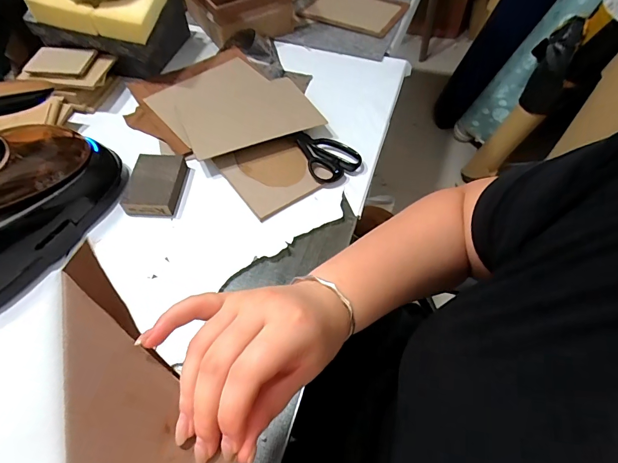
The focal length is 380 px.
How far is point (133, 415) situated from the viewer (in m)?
0.223

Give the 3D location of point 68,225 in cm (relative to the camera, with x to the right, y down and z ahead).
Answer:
(-31.5, -0.8, 49.7)

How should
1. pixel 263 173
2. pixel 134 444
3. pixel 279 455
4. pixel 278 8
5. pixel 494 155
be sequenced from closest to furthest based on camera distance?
pixel 134 444 → pixel 279 455 → pixel 263 173 → pixel 278 8 → pixel 494 155

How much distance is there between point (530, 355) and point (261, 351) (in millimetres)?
156

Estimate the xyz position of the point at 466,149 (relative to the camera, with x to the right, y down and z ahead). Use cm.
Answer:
(69.4, -36.1, 166.5)

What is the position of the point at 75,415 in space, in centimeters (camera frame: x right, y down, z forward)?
(-12.9, 10.2, 21.0)

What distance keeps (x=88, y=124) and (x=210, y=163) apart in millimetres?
257

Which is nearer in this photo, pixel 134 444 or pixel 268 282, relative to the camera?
pixel 134 444

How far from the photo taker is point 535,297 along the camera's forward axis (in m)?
0.232

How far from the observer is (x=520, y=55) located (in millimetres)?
1304

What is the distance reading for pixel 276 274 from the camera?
0.488 m

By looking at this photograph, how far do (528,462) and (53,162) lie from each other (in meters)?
0.592

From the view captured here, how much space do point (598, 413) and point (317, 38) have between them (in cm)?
80.2

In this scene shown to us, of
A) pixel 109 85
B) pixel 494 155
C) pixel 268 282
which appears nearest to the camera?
pixel 268 282

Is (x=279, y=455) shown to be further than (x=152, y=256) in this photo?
No

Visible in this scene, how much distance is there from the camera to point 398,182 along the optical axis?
1.572 metres

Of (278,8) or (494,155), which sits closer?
(278,8)

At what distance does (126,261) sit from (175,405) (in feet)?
1.014

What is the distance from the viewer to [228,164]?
23.04 inches

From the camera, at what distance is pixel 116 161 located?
57.1cm

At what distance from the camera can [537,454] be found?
192mm

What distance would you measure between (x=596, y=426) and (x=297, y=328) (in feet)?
0.511

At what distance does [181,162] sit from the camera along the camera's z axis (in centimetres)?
56.9
